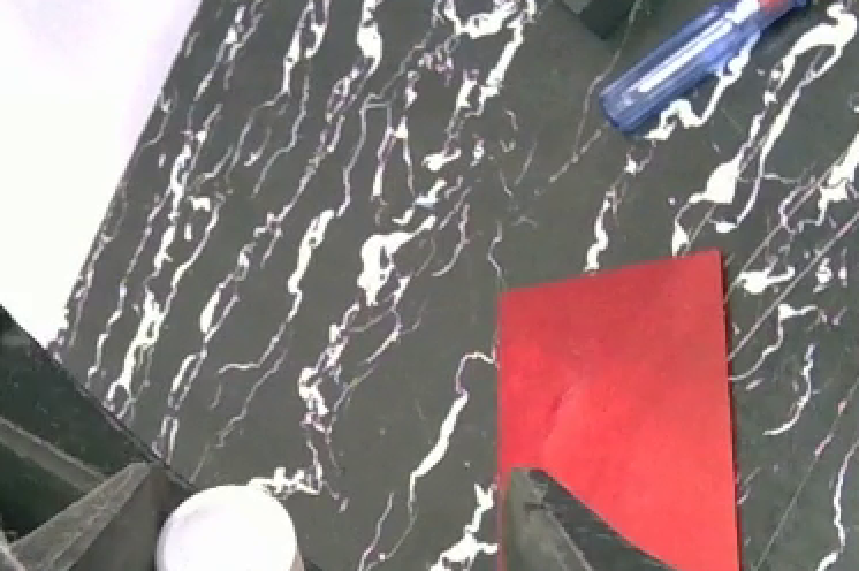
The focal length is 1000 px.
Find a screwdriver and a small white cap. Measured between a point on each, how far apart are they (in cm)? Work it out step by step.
Screwdriver: at (724, 28), depth ≈ 43.1 cm
Small white cap: at (229, 551), depth ≈ 13.6 cm
Gap in the image plane ≈ 24.1 cm
Depth gap = 43.1 − 13.6 = 29.5 cm
Total distance = √(gap in the image plane² + depth gap²) = √(24.1² + 29.5²) = 38.1 cm
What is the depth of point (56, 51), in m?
0.690
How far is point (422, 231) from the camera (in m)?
0.529
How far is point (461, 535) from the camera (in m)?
0.473
